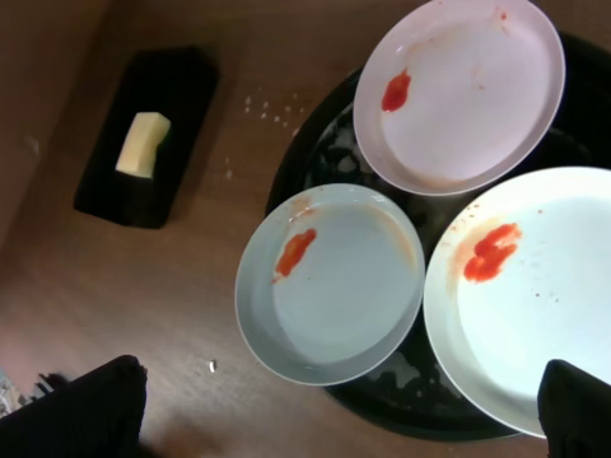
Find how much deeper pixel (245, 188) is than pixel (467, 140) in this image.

approx. 16.3 centimetres

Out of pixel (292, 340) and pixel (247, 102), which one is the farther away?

pixel (247, 102)

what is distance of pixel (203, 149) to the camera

approx. 58.8 centimetres

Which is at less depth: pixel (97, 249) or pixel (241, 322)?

pixel (241, 322)

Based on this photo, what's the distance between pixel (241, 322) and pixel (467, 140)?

approx. 26.8 centimetres

